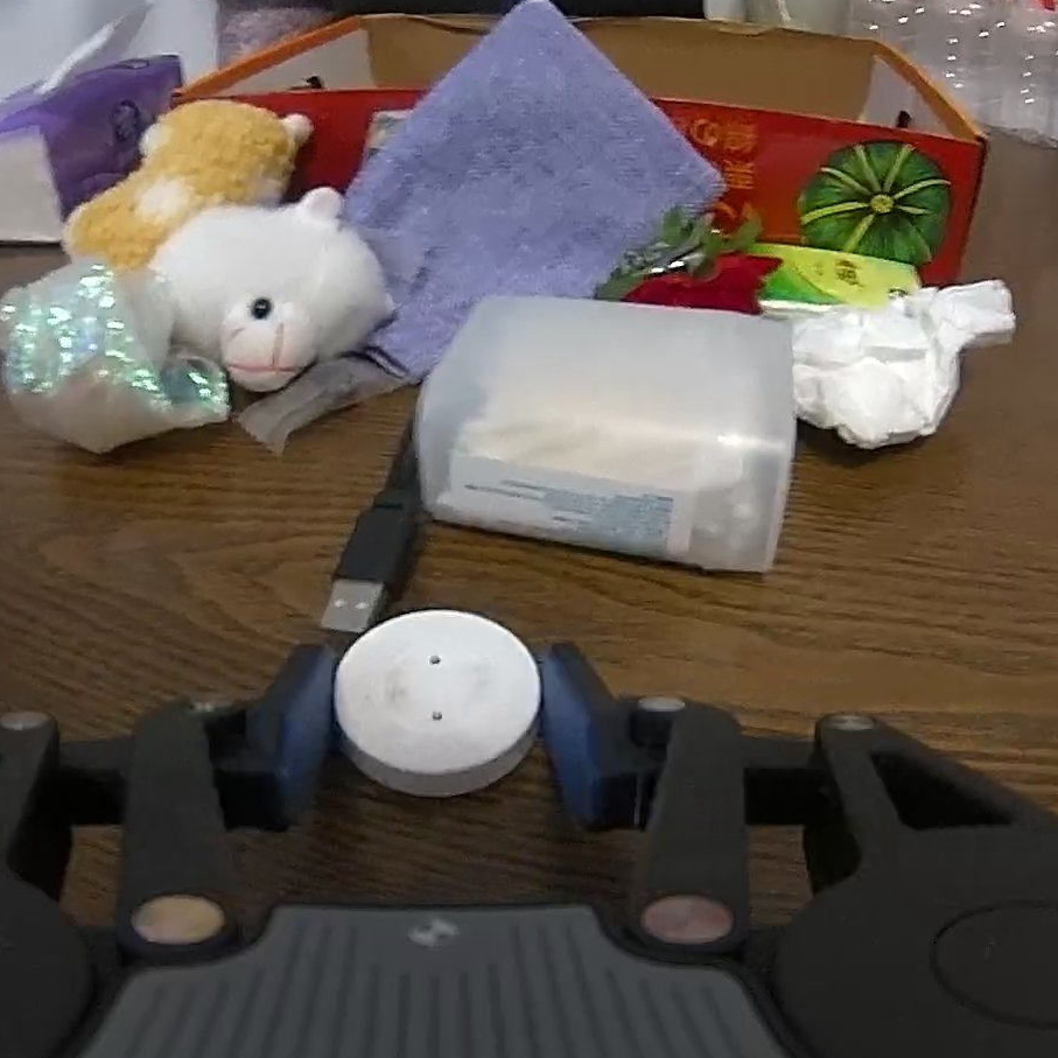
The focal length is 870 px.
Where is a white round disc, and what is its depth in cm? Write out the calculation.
Pixel: (435, 698)
Endpoints: (438, 609), (438, 797)
Size in the image = 797 − 609 = 188 px
Physical size ≈ 3.5 cm
Depth = focal length × physical size ÷ size in the image = 870 × 3.5 ÷ 188 = 16.2 cm
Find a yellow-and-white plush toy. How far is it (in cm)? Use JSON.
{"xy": [223, 151], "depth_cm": 29.4}
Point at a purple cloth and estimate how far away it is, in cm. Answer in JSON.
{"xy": [527, 167], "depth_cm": 29.6}
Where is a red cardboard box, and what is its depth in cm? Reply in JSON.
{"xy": [877, 180], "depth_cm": 27.4}
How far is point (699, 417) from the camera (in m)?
0.18
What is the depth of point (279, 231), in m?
0.26
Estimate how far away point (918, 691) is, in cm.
16.3
